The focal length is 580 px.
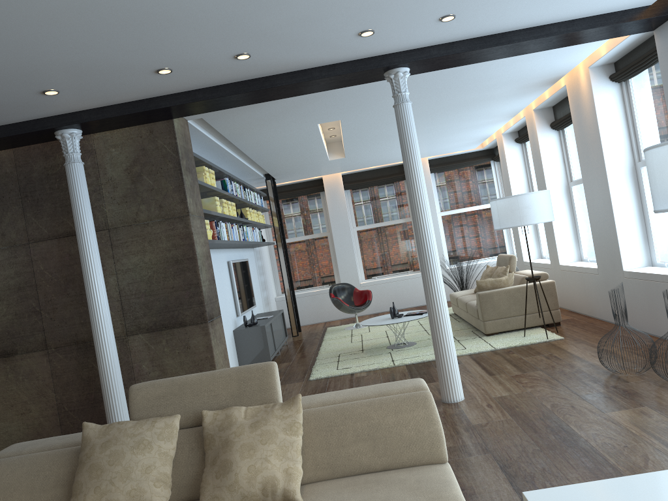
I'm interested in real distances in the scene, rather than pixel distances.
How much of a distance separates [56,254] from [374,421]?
12.7 ft

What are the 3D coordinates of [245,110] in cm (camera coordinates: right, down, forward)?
(-89, -141, 583)

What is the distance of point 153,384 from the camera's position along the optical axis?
301 centimetres

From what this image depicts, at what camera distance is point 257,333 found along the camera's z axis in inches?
312

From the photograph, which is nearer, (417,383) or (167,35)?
(417,383)

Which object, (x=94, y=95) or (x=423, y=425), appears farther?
(x=94, y=95)

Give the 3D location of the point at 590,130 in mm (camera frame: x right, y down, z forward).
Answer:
(2991, -1395, 6740)

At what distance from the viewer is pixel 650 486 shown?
2.58 meters

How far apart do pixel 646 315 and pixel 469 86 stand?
3118 millimetres

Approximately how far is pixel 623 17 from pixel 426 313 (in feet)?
13.9

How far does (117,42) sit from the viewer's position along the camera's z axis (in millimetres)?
3681

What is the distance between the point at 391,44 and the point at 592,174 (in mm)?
3559

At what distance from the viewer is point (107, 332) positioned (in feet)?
16.7

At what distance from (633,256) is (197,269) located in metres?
4.78

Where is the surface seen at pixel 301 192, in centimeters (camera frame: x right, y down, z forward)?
(-70, -123, 1228)

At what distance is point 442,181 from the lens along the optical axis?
1234 centimetres

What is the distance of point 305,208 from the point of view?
12.5 m

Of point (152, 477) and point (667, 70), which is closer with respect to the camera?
point (152, 477)

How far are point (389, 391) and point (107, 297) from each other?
11.1 feet

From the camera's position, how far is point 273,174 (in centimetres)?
1052

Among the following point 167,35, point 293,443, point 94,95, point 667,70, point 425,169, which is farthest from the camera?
point 425,169

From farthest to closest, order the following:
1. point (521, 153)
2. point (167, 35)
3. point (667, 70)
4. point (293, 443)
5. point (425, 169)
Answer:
1. point (425, 169)
2. point (521, 153)
3. point (667, 70)
4. point (167, 35)
5. point (293, 443)

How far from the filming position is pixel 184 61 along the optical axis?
4.21m
